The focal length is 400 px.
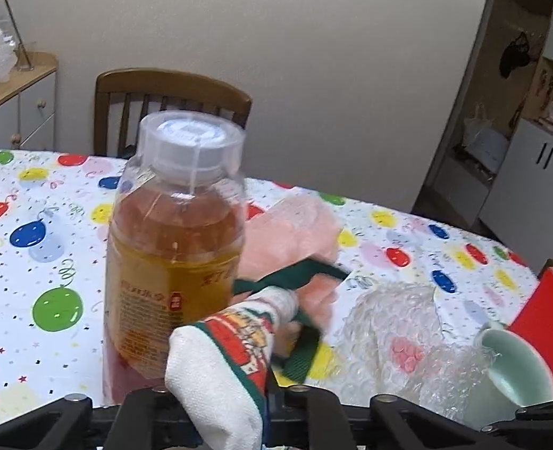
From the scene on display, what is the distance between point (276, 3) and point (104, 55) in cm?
51.8

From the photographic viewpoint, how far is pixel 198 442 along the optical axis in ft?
0.305

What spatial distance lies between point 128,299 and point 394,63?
125.8 centimetres

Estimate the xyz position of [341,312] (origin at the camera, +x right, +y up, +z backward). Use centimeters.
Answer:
(6.4, -8.4, -38.1)

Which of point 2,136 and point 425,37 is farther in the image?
point 425,37

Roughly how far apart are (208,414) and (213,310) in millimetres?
90

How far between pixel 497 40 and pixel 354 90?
2.333 meters

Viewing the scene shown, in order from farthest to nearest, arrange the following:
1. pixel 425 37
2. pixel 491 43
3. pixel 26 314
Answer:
pixel 491 43, pixel 425 37, pixel 26 314

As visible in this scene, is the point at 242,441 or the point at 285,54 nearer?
the point at 242,441

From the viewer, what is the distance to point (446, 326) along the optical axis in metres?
0.410

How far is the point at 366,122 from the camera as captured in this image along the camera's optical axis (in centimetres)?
129.0

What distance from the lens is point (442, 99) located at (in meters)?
1.289

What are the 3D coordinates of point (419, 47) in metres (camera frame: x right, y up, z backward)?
(0.484, 0.598, -1.176)

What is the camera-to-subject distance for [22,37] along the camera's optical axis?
904 mm

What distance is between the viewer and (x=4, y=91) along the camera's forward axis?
681mm

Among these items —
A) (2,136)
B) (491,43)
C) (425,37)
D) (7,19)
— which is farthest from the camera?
(491,43)

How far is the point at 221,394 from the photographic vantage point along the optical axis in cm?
9.4

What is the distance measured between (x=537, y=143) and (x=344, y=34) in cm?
177.2

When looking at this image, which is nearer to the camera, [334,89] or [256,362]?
[256,362]

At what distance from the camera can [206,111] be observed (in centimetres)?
112.8

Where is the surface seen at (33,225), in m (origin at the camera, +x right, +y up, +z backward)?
(-0.256, 0.006, -0.368)

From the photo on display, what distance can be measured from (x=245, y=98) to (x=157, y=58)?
0.287 metres

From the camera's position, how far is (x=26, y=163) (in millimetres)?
476
